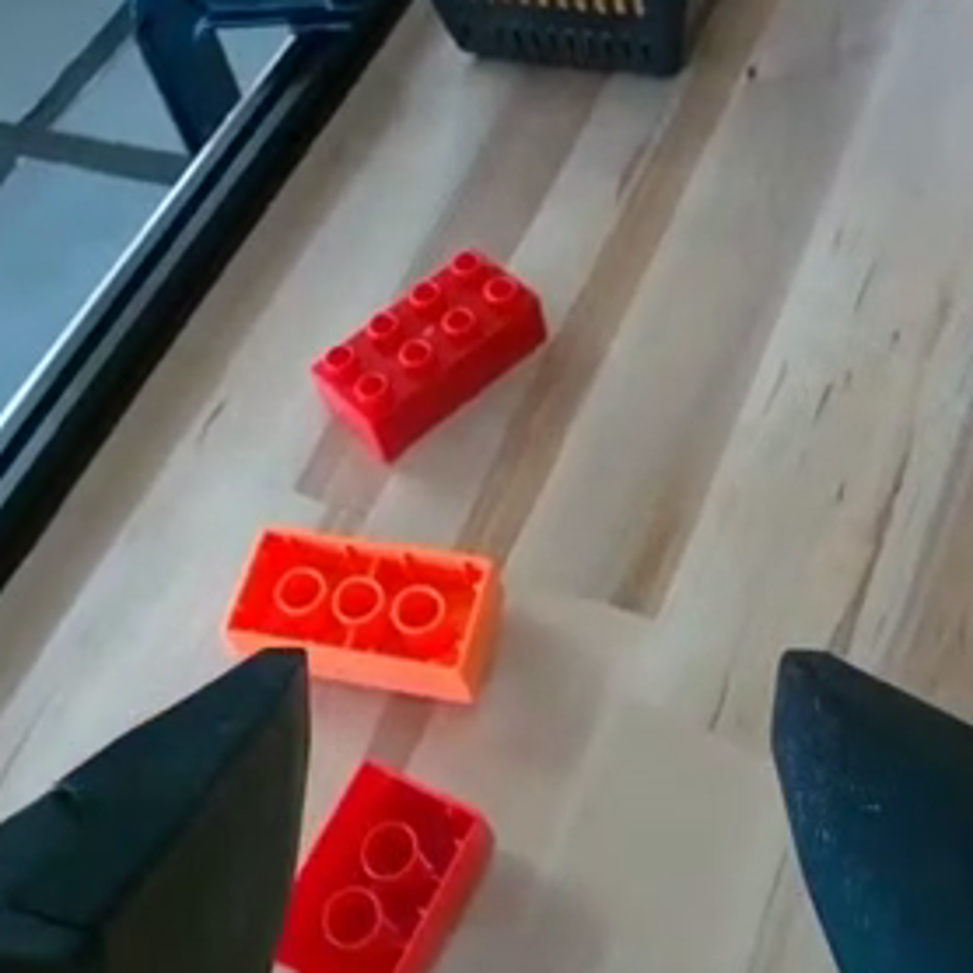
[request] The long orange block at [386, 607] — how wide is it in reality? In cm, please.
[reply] 3.6 centimetres
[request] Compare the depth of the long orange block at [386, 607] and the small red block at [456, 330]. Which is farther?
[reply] the small red block
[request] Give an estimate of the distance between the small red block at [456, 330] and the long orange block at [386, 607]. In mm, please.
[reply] 90 millimetres
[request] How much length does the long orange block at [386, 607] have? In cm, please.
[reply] 6.8 centimetres
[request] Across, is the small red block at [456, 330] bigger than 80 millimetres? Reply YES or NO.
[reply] NO
